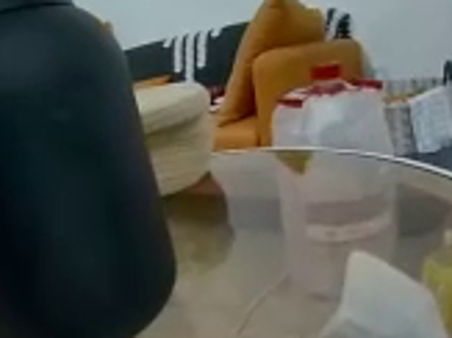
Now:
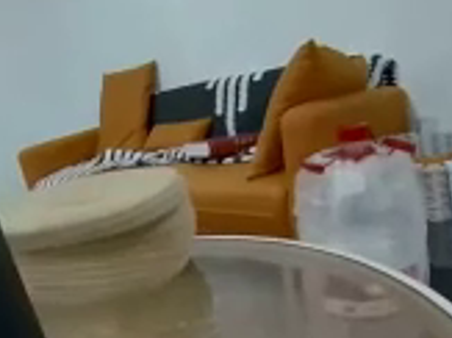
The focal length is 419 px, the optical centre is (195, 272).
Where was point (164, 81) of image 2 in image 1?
[119, 42]
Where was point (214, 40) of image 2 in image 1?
[164, 0]
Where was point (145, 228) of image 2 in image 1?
[175, 128]
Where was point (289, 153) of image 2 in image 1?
[261, 97]
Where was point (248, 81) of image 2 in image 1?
[206, 38]
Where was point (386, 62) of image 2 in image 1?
[341, 15]
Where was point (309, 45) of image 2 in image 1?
out of view
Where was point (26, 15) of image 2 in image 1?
out of view
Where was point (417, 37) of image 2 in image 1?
out of view
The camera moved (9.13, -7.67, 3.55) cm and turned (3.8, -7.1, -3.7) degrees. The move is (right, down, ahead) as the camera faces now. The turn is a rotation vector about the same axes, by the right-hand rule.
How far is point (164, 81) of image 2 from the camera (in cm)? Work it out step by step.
Same point in image 1: (119, 42)
Lens distortion: too large to triangulate
Depth by eye ≈ 203.8 cm
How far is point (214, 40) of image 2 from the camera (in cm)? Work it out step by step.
Same point in image 1: (164, 0)
Lens distortion: too large to triangulate
Depth by eye ≈ 173.3 cm
